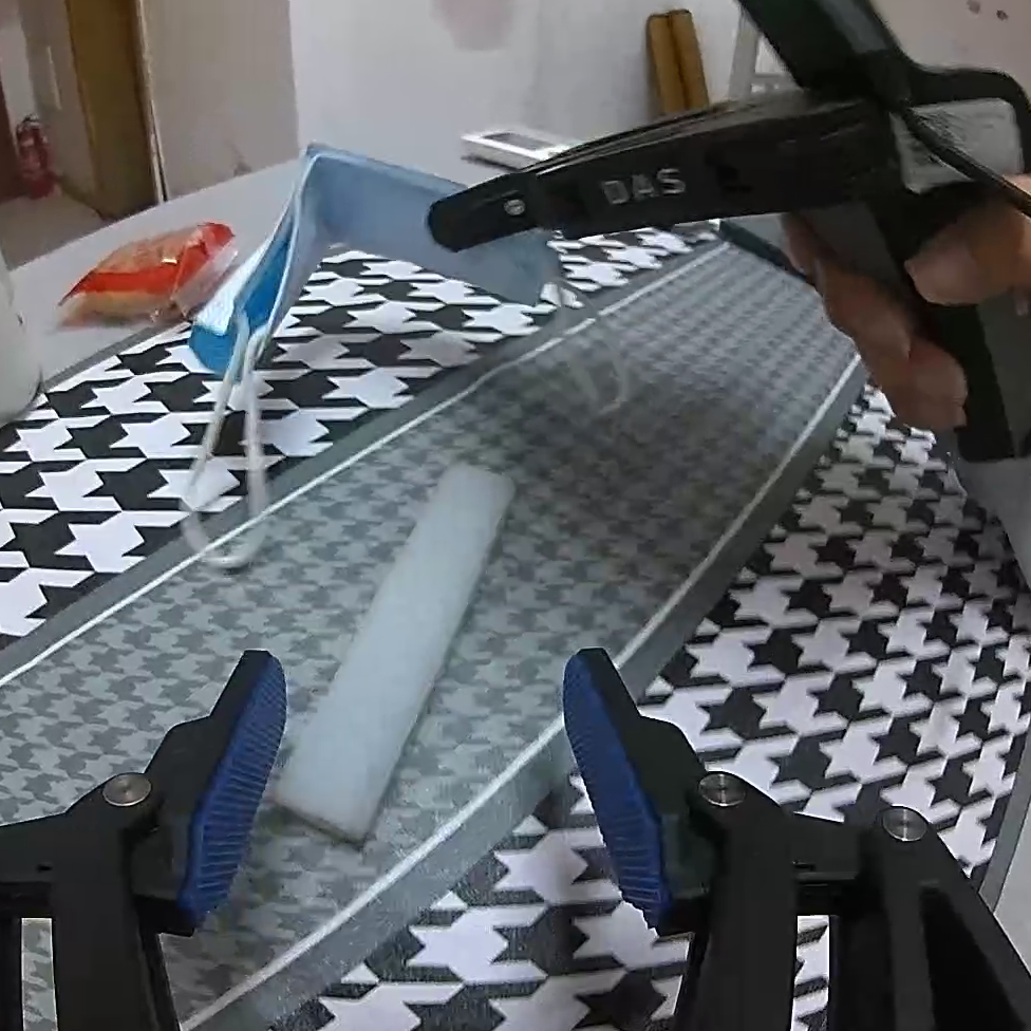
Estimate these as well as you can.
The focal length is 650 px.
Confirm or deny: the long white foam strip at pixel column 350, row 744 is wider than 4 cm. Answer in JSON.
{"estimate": false}
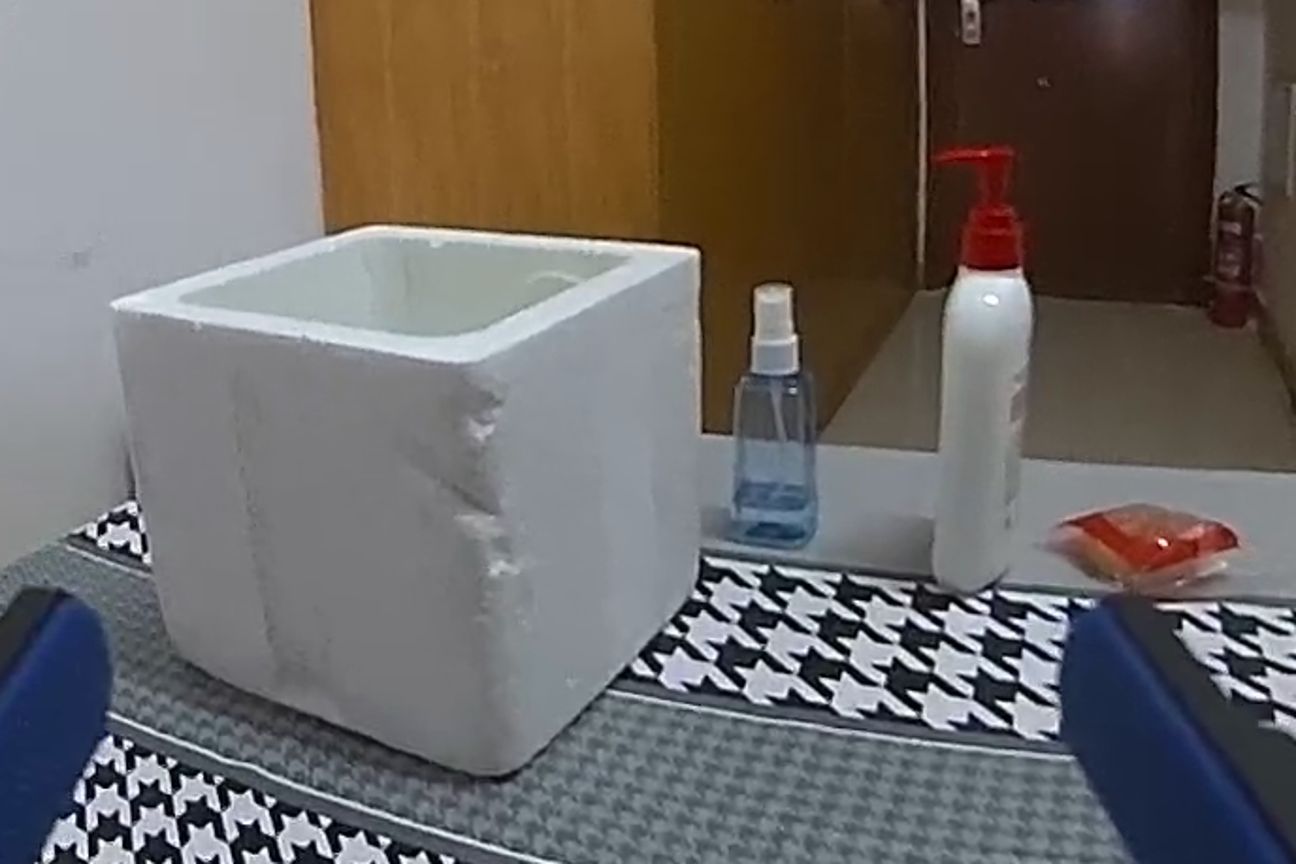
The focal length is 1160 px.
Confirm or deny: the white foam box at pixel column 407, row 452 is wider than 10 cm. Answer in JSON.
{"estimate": true}
